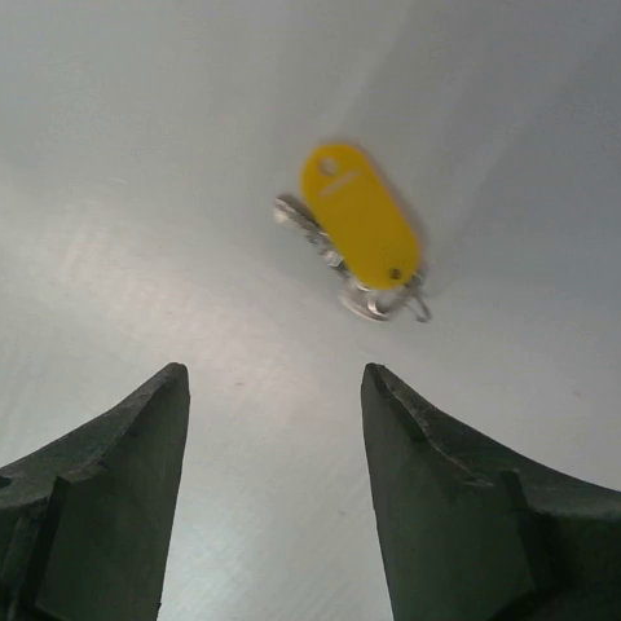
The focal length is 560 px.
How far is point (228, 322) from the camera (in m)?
0.196
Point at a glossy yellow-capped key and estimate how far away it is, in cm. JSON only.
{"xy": [346, 193], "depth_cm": 17.3}
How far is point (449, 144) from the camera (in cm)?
16.4
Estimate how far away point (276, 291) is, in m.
0.190
